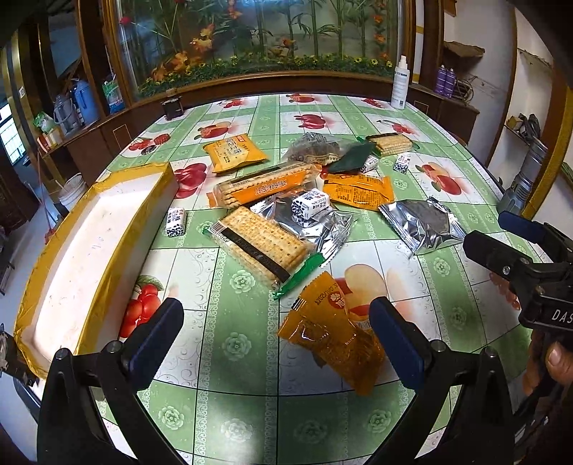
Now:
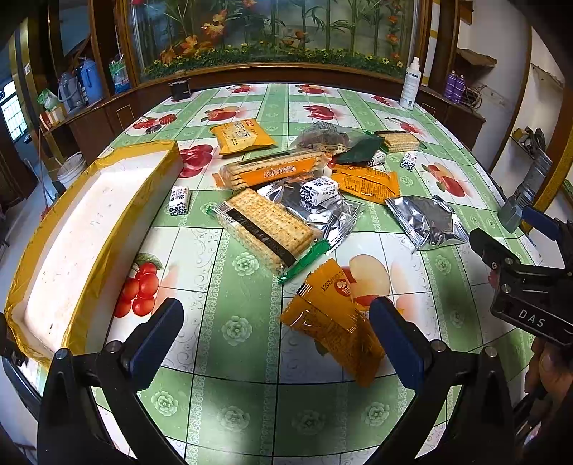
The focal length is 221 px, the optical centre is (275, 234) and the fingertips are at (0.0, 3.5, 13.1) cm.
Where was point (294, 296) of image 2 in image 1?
[290, 310]
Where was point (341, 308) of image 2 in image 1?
[336, 321]
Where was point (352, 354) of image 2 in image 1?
[350, 364]
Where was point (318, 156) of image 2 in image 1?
[308, 168]
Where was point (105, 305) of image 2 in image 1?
[110, 327]
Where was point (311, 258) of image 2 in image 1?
[305, 272]
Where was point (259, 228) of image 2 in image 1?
[253, 245]
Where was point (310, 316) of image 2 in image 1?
[306, 329]
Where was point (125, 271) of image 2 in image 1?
[128, 294]
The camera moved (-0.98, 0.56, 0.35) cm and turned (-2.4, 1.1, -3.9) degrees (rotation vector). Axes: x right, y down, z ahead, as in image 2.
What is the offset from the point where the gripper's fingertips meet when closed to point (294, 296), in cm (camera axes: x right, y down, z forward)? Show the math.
Same point in image 1: (290, 310)
Lens distortion: small
Without the rotation = (290, 310) rotated by (2.4, -1.1, 3.9) degrees = (281, 300)
Parallax in x = 281 − 294 = -13 px
Pixels from centre = 281 − 275 = 6 px
Depth = (focal length × move right − pixels from centre × move ahead) / parallax = (221 × (-0.98) − 6 × 0.35) / (-13) = (-216.58 − 2.1) / (-13) = -218.68 / (-13) = 16.8 cm
Right of the camera = (x − centre x) × depth / focal length = (294 − 275) × 16.8 / 221 = 1.4 cm
Down from the camera = (y − centre y) × depth / focal length = (296 − 234) × 16.8 / 221 = 4.7 cm
From the fingertips = (right, down, depth) − fingertips = (1.4, 4.7, 16.8) − (0.0, 3.5, 13.1) = (1.4, 1.2, 3.7) cm
Would the fingertips close on that exact spot? no
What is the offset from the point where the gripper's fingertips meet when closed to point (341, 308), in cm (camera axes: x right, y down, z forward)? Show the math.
Same point in image 1: (336, 321)
Lens distortion: too large to triangulate
Estimated depth ≈ 13.5 cm
Right of the camera ≈ 4.4 cm
Down from the camera ≈ 4.9 cm
From the fingertips = (right, down, depth) − fingertips = (4.4, 4.9, 13.5) − (0.0, 3.5, 13.1) = (4.4, 1.4, 0.4) cm
Would the fingertips close on that exact spot? maybe
